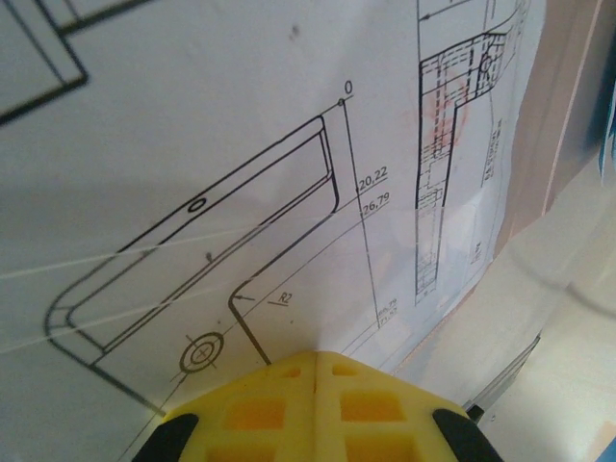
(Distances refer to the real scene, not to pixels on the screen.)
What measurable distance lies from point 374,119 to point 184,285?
0.045 metres

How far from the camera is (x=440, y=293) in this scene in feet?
0.437

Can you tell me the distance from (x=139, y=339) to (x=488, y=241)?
0.124 meters

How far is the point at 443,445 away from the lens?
5.5 centimetres

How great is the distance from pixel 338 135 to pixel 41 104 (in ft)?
0.140

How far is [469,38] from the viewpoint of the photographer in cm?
7.6

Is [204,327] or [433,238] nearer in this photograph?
[204,327]

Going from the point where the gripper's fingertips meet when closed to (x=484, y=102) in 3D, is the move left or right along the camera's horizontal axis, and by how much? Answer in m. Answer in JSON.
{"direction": "right", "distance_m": 0.041}

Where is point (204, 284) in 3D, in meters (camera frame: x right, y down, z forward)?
(-0.018, 0.009, 0.064)

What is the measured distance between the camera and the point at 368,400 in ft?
0.237

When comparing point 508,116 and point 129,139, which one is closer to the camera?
point 129,139

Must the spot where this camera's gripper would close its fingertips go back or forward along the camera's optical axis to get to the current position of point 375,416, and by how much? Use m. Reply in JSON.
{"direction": "back", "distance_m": 0.020}

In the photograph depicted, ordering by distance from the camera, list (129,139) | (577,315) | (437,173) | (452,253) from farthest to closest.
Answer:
(577,315), (452,253), (437,173), (129,139)

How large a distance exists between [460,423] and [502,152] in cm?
8.3

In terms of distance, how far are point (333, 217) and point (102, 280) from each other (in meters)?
0.042

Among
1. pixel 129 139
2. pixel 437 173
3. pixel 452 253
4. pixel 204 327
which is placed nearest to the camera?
pixel 129 139

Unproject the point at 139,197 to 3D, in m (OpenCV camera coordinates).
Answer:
(-0.023, -0.004, 0.051)

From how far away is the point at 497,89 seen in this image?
93mm

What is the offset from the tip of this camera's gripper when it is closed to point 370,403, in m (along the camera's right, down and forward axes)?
(0.010, -0.002, -0.021)

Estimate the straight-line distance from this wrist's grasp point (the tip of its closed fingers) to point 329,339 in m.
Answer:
0.009

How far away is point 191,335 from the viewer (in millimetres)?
67

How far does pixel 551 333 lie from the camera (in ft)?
1.738

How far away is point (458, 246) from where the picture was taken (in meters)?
0.122

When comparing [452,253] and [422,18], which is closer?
[422,18]

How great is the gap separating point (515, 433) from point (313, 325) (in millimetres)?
647

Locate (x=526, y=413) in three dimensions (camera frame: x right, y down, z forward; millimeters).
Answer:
(327, 274, 561)

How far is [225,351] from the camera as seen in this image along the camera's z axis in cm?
7.5
